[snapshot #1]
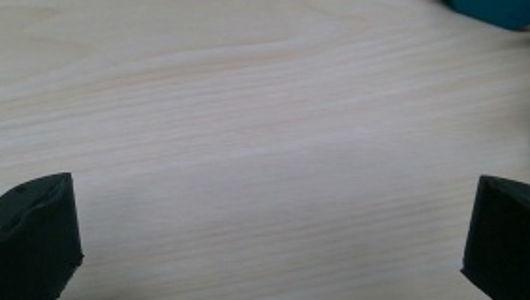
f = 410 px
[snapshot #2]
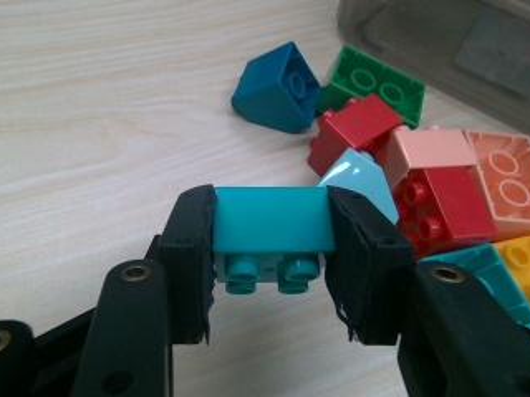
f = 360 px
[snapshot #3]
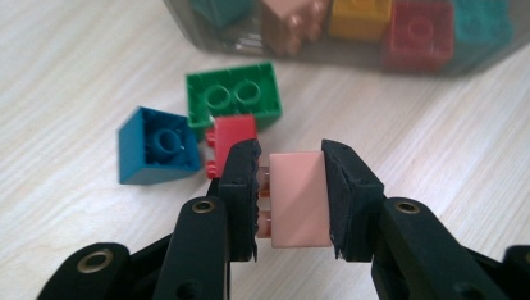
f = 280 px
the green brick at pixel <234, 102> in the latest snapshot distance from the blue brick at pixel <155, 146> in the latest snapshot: 4.7 cm
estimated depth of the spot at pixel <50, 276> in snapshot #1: 7.2 cm
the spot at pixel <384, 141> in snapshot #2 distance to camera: 16.6 cm
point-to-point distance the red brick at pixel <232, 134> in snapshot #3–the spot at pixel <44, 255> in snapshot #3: 12.6 cm
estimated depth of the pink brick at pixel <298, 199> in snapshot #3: 9.6 cm
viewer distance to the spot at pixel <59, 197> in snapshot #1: 7.6 cm
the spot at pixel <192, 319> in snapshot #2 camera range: 7.7 cm
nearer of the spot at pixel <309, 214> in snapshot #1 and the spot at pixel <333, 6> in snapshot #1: The spot at pixel <309, 214> in snapshot #1
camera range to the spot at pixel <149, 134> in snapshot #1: 13.0 cm
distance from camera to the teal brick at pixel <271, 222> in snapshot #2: 9.8 cm
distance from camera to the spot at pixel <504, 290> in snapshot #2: 14.1 cm
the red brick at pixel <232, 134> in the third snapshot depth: 11.4 cm
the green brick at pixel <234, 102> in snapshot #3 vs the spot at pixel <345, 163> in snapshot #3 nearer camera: The spot at pixel <345, 163> in snapshot #3
